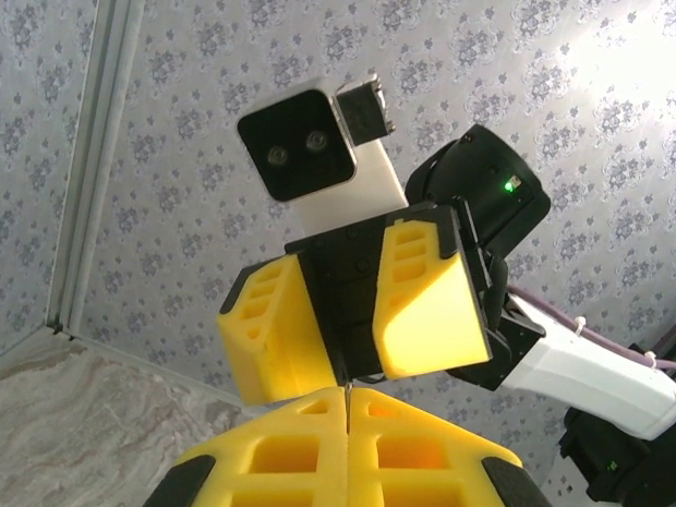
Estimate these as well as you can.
- The spot at pixel (x=46, y=425) closer than 14in to the lens?
[a] No [b] Yes
- a
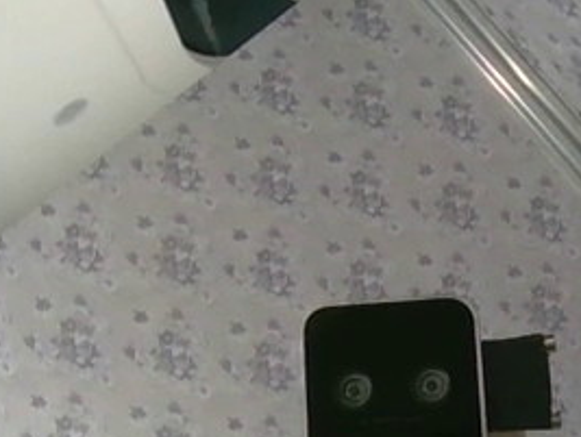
- The spot at pixel (x=305, y=220) closer than 20in to the lens?
[a] No [b] Yes
- a
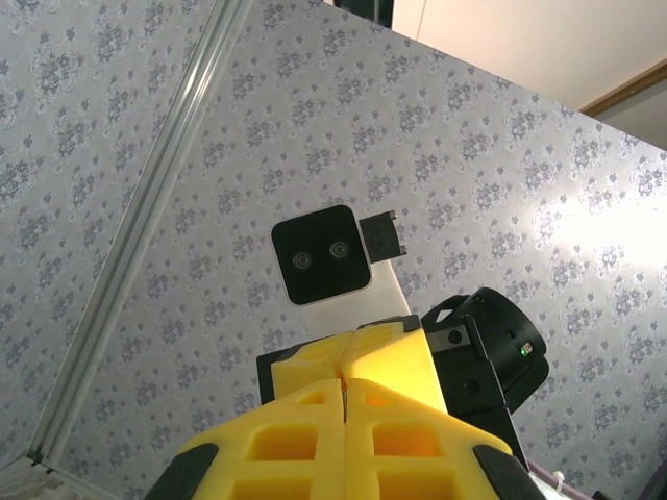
- The spot at pixel (x=525, y=210) closer than 50in to the lens?
[a] Yes [b] No
- a
